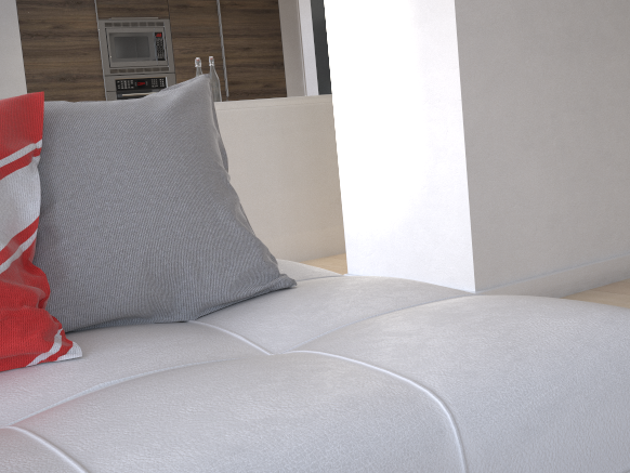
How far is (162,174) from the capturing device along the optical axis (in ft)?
5.50

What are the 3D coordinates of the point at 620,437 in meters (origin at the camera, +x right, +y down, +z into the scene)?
(0.42, 0.28, 1.30)

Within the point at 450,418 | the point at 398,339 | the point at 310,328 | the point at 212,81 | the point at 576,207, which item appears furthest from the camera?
the point at 212,81

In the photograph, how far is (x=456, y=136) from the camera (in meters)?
3.27

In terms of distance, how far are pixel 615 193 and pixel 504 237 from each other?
64cm

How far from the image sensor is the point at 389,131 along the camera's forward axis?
11.7 ft

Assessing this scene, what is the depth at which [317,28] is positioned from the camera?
23.0 ft

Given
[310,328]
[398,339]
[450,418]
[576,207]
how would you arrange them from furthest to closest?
[576,207] → [310,328] → [398,339] → [450,418]

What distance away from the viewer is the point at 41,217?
159 cm

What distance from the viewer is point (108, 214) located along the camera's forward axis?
5.28ft

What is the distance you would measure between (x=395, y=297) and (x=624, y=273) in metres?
2.33

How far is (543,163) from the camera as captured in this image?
3.47 m

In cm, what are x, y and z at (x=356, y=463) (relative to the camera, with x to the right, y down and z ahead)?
(5, 25, 106)

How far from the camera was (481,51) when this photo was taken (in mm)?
3260

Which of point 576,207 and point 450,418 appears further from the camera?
point 576,207

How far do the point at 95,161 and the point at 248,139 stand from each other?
3.17 m

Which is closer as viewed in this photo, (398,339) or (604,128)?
(398,339)

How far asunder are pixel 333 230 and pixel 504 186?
1847 mm

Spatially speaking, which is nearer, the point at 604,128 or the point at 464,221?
the point at 464,221

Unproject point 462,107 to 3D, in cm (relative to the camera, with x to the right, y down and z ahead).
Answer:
(50, -44, 323)

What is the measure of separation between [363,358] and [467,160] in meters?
2.04

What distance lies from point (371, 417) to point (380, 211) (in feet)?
8.52

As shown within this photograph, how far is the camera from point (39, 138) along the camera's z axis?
1.62m
